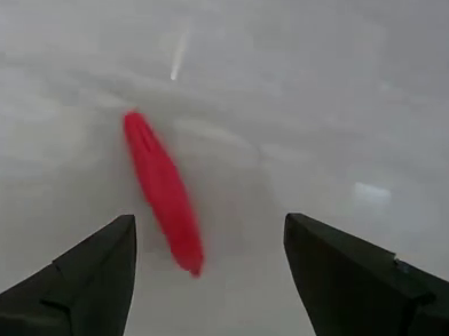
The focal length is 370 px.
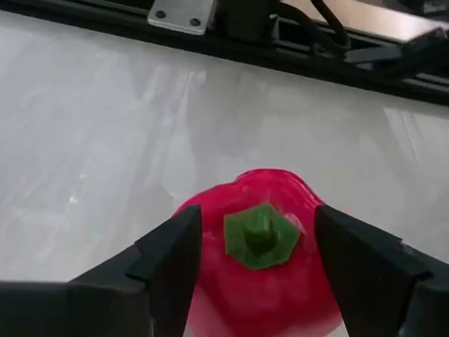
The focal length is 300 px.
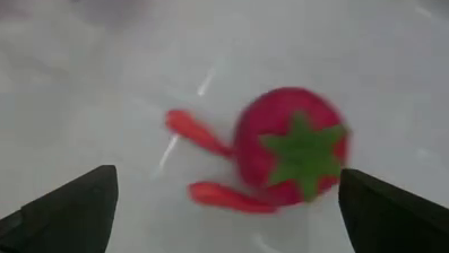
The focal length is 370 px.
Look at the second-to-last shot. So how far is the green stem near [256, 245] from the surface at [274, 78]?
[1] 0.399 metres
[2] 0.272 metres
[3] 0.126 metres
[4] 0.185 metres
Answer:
4
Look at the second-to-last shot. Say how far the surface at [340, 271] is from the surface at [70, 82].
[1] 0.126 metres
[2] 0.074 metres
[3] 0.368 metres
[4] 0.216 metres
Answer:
4
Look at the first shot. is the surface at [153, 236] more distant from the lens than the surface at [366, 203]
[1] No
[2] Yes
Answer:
1
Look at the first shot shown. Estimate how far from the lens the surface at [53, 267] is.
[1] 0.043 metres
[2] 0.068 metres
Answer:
2
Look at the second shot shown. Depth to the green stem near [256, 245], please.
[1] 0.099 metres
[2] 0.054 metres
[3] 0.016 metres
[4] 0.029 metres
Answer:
1
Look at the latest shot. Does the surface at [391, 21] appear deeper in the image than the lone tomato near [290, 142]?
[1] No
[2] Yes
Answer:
2
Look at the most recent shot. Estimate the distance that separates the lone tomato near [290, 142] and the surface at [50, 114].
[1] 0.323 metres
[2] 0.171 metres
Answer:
2
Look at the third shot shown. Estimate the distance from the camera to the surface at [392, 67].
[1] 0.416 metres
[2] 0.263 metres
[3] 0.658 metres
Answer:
2
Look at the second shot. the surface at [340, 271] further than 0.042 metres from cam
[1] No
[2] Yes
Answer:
2
